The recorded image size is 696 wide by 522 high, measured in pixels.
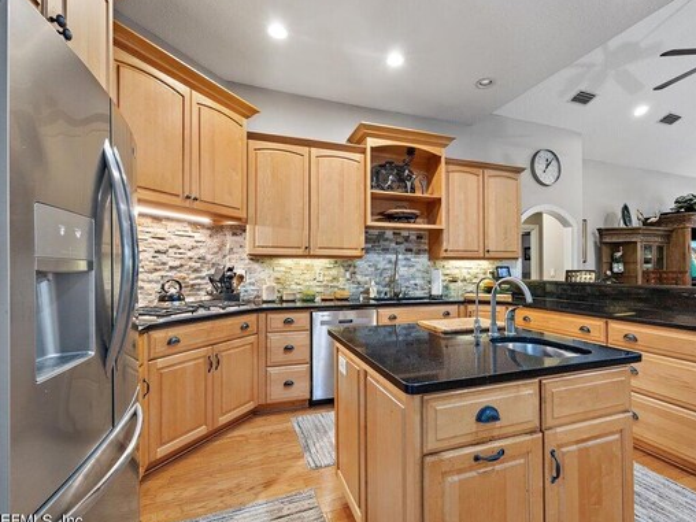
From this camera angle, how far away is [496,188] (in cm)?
428

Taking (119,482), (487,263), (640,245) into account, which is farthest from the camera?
(640,245)

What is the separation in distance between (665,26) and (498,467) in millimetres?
4813

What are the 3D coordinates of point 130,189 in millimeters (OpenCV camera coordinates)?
(-828, -275, 1429)

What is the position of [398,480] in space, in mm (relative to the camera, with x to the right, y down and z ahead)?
(166, 705, 1155)

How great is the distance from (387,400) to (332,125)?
3432 mm

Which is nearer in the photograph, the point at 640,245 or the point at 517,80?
the point at 517,80

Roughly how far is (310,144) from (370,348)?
2.61 m

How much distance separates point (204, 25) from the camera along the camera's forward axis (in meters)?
2.75

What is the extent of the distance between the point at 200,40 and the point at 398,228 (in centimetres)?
245

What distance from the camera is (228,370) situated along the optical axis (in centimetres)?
277

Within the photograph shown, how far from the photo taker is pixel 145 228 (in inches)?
114

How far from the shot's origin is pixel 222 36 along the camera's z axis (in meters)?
2.88

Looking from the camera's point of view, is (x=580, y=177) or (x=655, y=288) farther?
(x=580, y=177)

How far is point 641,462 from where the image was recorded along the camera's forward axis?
2.18 metres

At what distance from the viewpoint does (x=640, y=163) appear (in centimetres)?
655

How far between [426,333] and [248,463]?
1504 mm

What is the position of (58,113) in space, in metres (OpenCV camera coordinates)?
(-0.65, -0.33, 0.85)

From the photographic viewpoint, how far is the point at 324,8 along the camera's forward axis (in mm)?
2528

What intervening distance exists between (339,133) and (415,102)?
0.94 m

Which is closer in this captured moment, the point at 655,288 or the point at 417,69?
the point at 655,288

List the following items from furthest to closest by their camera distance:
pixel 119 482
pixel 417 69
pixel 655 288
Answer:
pixel 417 69, pixel 655 288, pixel 119 482

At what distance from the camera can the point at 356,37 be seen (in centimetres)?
285
